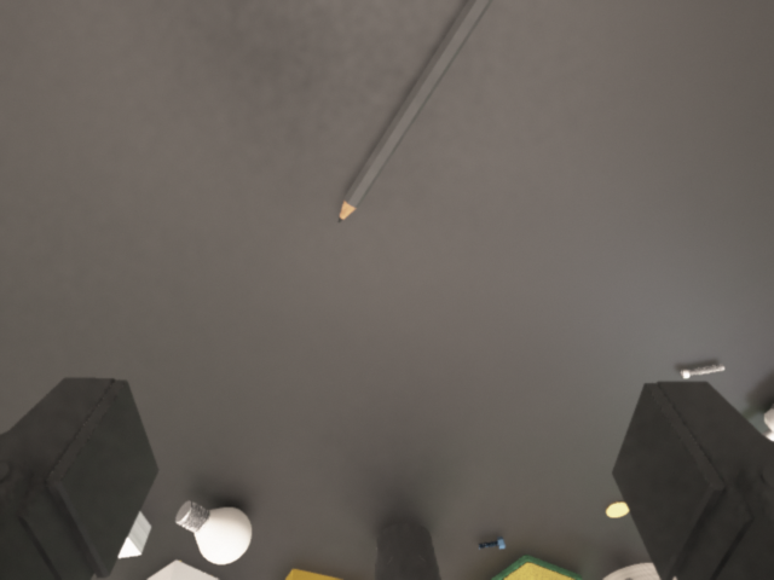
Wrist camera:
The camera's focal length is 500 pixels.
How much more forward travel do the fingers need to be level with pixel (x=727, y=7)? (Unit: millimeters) Approximately 188 mm
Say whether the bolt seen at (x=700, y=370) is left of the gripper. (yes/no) No
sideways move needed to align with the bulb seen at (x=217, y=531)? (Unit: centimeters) Left 12.2 cm
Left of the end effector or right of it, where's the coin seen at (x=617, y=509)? Right
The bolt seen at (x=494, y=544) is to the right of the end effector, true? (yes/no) Yes
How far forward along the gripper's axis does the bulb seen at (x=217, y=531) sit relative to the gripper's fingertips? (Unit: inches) Approximately 5.9 in
